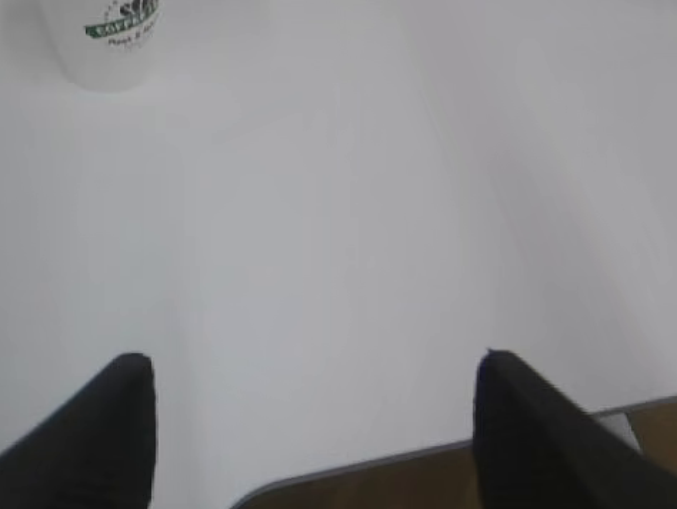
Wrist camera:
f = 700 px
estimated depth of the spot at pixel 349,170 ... 0.44 metres
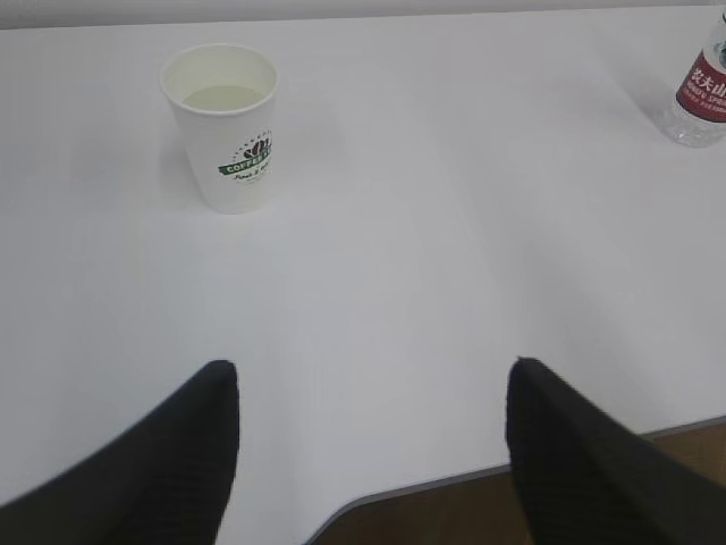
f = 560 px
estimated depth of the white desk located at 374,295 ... 0.44 metres
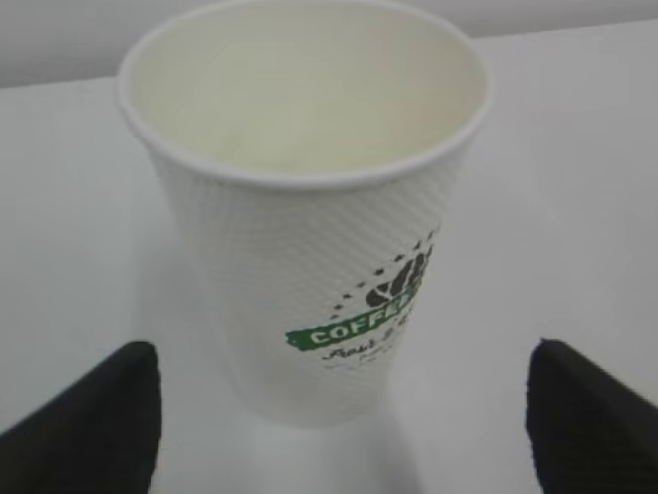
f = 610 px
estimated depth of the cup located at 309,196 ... 0.11 metres
